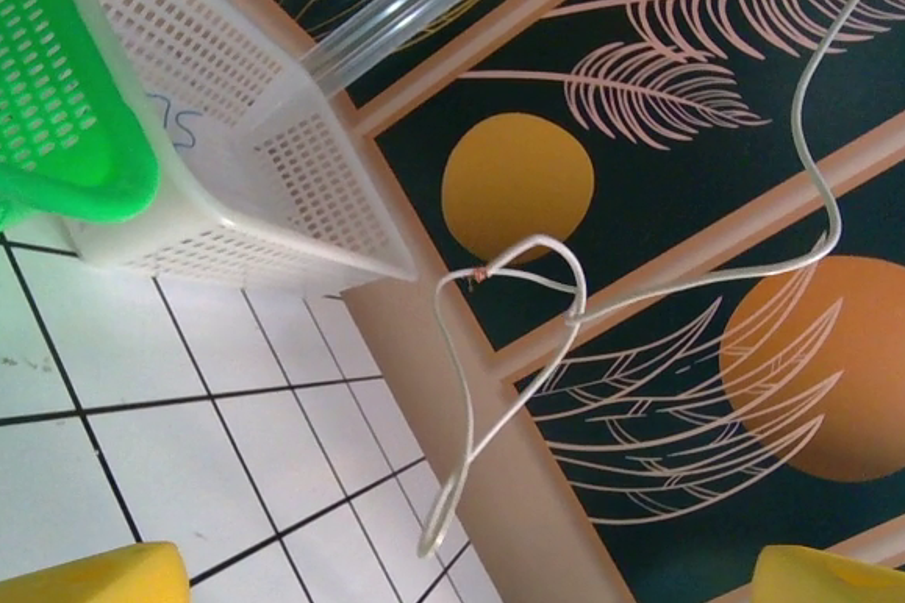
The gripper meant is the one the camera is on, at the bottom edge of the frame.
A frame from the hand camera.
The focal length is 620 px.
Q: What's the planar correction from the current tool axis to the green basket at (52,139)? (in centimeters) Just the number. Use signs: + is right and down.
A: (-19.8, -3.2)
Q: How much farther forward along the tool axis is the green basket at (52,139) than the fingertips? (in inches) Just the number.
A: 9.4
